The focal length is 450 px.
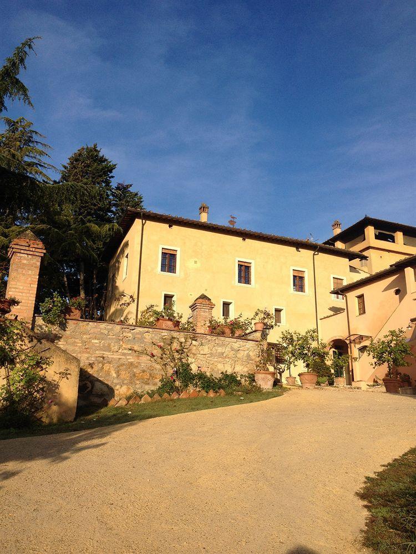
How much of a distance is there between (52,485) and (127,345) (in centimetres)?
765

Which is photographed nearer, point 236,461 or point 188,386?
point 236,461

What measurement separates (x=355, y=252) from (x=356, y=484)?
23411 mm

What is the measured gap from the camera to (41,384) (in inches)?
354

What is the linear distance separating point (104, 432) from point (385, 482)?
478 cm

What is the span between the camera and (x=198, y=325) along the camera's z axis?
574 inches

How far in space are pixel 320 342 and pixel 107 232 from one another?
12.7 meters

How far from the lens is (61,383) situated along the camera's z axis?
30.2 feet

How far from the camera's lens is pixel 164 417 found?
366 inches

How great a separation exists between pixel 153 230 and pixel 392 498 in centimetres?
1892

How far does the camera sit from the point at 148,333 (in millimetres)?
13086

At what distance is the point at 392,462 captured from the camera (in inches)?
230

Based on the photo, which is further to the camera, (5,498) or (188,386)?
(188,386)

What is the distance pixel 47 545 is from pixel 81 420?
5.99 m

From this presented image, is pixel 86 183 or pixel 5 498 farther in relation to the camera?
pixel 86 183

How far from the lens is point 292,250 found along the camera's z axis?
2562 cm

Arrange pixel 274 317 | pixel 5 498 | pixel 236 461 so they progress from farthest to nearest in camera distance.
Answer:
1. pixel 274 317
2. pixel 236 461
3. pixel 5 498

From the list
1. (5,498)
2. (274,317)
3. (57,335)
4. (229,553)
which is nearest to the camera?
(229,553)

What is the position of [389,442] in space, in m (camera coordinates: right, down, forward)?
(2.78, 2.54, 6.82)

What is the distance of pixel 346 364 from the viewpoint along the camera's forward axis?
2231 centimetres

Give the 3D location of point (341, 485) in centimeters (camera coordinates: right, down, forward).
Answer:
(154, 240, 513)

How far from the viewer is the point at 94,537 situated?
3738 millimetres

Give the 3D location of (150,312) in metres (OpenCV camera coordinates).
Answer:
(-2.50, 1.54, 19.25)
